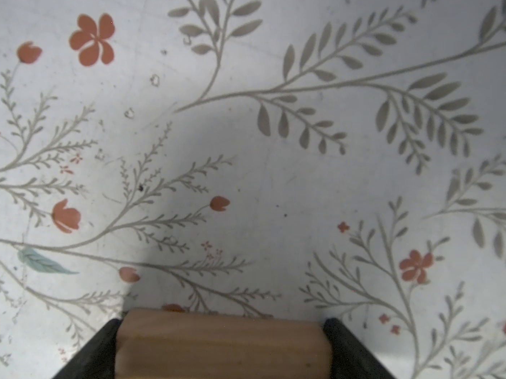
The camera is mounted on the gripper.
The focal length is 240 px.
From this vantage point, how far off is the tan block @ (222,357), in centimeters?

8.1

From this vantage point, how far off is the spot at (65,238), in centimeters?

8.5

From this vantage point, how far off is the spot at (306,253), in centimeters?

9.6

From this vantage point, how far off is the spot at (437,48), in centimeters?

9.3

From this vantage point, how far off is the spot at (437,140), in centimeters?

9.7

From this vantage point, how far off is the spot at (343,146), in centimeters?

9.3

